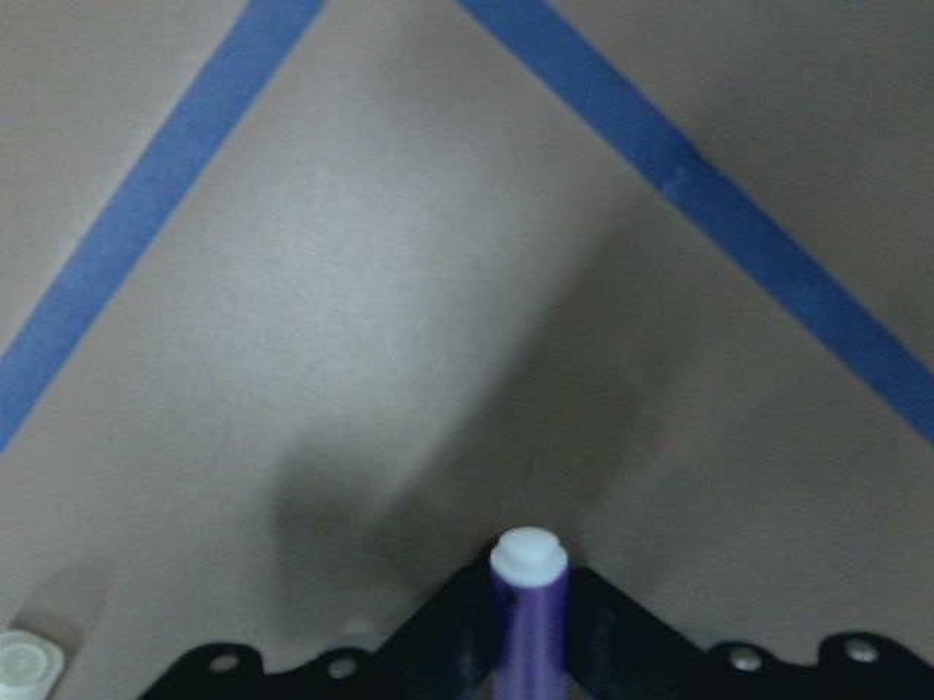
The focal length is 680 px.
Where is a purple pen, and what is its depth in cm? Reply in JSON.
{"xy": [527, 557], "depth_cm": 13.2}
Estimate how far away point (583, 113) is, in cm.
12.0
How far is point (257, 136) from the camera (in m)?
0.120
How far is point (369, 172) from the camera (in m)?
0.122
